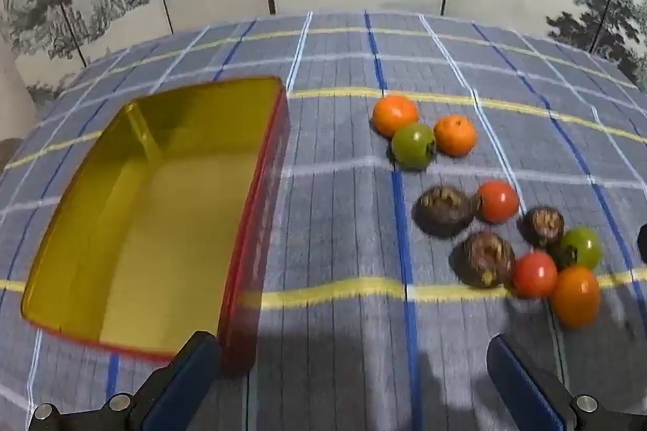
Prompt: For a 2 centimeters opening, is the dark brown fruit at column 444, row 210 narrow enough? Yes or no?
Response: no

Prompt: Estimate how far from the lens the orange tomato at column 576, row 298 is.
Response: Somewhere near 16.0 centimeters.

Prompt: Which has the larger distance to the camera, the red tomato at column 536, row 273 or the dark brown fruit at column 444, row 210?
Response: My answer is the dark brown fruit.

